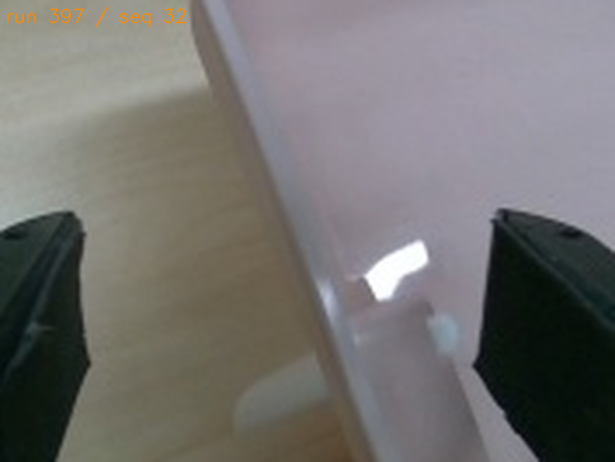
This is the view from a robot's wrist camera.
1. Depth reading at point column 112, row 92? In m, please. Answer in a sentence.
The z-distance from the camera to point column 112, row 92 is 0.198 m.
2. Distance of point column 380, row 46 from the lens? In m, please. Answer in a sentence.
The camera sees point column 380, row 46 at a depth of 0.177 m.
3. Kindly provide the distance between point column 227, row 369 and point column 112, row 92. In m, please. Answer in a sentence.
The distance of point column 227, row 369 from point column 112, row 92 is about 0.081 m.
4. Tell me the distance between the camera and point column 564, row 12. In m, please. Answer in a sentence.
Measured from the camera, point column 564, row 12 is 0.198 m away.
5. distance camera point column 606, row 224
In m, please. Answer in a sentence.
Point column 606, row 224 has a depth from the camera of 0.192 m.
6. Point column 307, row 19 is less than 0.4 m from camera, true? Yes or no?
yes
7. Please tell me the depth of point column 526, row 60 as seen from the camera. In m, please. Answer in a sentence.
Point column 526, row 60 has a depth from the camera of 0.192 m.
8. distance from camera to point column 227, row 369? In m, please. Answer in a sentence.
The distance from the camera to point column 227, row 369 comes out to 0.202 m.
